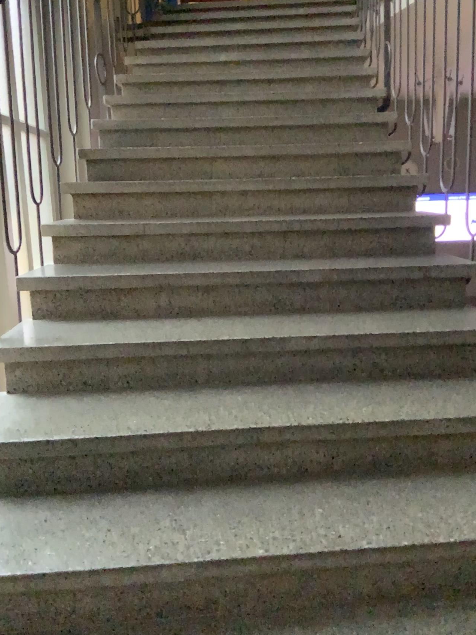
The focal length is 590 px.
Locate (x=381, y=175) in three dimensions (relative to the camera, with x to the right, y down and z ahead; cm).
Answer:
(67, -66, 271)

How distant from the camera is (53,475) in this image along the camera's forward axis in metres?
1.55

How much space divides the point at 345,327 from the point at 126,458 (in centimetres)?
78

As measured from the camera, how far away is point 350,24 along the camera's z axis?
4.21 metres

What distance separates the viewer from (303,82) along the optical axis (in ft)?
11.9

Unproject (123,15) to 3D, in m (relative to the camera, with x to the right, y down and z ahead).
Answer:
(-0.79, -2.08, 4.01)

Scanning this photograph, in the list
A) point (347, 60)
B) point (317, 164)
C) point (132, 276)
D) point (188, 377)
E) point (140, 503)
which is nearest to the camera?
point (140, 503)

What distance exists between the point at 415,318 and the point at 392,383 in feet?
0.89

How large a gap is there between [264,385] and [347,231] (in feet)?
2.80

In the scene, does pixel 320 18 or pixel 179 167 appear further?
pixel 320 18

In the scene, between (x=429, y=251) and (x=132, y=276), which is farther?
(x=429, y=251)

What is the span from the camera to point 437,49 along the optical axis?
2421 mm

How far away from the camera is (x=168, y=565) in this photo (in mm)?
1276

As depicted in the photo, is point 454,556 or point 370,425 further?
point 370,425

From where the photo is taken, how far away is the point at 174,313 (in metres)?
2.11

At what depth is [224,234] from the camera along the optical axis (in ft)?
7.76

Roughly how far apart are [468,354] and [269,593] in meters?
0.99

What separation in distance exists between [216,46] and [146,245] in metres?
2.41

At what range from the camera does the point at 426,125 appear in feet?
8.53

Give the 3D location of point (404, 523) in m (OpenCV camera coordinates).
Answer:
(0.38, 0.47, 1.36)

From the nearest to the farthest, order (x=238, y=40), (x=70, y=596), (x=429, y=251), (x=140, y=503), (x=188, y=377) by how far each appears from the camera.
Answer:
(x=70, y=596), (x=140, y=503), (x=188, y=377), (x=429, y=251), (x=238, y=40)

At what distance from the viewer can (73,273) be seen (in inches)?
84.0

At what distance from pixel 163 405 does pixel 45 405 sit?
0.35m
